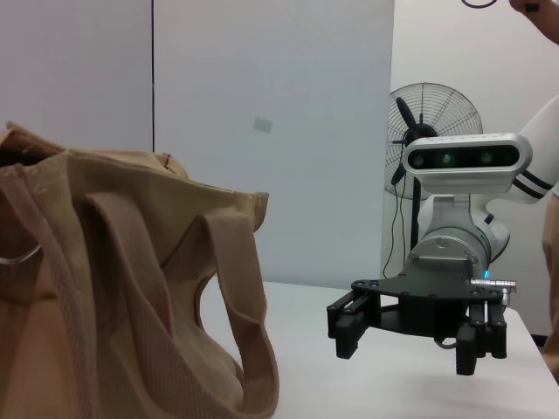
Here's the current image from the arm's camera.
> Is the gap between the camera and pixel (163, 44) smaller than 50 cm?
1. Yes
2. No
2
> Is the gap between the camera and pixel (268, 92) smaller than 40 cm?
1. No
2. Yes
1
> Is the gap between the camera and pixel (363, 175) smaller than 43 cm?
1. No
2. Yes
1
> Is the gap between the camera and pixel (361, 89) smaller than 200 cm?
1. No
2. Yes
2
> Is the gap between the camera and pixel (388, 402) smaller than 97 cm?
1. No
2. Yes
2
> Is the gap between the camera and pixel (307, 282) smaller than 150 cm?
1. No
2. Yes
2
